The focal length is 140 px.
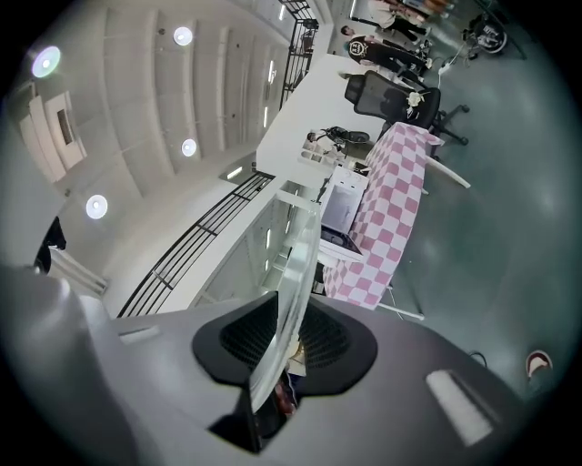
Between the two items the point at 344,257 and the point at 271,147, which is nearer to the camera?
the point at 344,257

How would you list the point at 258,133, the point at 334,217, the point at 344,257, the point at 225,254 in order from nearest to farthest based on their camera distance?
the point at 344,257 < the point at 334,217 < the point at 225,254 < the point at 258,133

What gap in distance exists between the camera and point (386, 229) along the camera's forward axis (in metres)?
0.65

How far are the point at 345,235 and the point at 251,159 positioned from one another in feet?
18.61

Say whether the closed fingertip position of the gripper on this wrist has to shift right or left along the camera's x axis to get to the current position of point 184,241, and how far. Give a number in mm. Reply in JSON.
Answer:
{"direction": "left", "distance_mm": 2489}

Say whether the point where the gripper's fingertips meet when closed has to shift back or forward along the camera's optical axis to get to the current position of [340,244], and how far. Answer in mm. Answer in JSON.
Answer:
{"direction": "forward", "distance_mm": 524}

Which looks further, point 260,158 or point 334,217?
point 260,158

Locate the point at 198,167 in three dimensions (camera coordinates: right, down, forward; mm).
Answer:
(-3299, -2171, 4075)

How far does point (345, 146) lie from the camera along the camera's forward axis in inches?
110.30

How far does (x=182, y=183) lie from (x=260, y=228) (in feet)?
9.70

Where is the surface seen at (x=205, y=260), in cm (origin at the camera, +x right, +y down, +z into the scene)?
(-175.9, 63.5, 250.6)

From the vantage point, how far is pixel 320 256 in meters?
0.99

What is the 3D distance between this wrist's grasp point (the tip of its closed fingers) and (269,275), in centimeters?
643.5

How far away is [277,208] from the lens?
15.348 feet

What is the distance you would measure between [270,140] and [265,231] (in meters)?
2.92

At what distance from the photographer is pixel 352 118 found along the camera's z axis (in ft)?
8.59

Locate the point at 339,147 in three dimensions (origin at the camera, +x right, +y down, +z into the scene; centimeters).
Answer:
(110.5, -191.5, 286.9)

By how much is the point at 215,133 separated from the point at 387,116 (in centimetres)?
504.0

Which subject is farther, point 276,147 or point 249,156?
point 249,156

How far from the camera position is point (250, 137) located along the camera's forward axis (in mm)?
5106

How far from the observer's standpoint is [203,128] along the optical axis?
3.27 m

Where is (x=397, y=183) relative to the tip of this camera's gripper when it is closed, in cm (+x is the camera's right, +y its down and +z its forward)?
(59.9, -31.3, 53.8)

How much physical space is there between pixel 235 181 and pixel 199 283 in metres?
3.68

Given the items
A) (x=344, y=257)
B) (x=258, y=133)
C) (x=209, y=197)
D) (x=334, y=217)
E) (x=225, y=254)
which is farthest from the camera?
(x=258, y=133)

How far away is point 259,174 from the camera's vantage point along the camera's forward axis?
4.85 m

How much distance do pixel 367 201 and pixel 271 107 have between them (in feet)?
18.43

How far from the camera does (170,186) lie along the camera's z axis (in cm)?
336.7
